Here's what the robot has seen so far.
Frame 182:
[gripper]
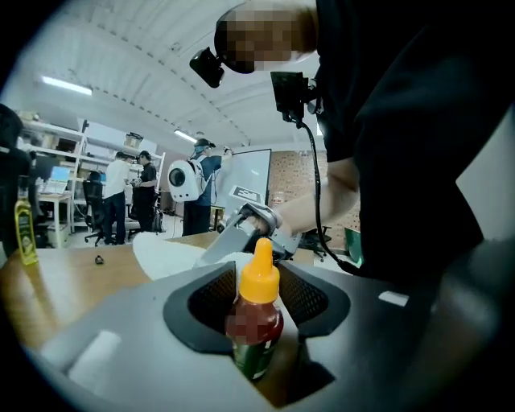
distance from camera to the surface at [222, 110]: 2.31 meters
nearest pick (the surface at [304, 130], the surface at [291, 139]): the surface at [304, 130]
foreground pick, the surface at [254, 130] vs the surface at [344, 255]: the surface at [344, 255]
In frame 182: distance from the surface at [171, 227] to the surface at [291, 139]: 4.18 meters
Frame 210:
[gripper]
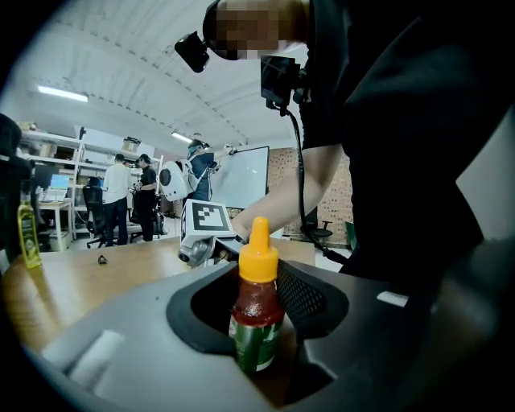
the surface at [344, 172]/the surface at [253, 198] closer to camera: the surface at [253, 198]
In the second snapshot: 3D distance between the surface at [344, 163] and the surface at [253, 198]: 2.56 meters
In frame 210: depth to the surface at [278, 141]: 3.32 meters
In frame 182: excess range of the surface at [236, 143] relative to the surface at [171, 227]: 1.07 meters
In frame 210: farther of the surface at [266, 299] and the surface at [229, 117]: the surface at [229, 117]
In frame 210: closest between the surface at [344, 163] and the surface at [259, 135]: the surface at [344, 163]
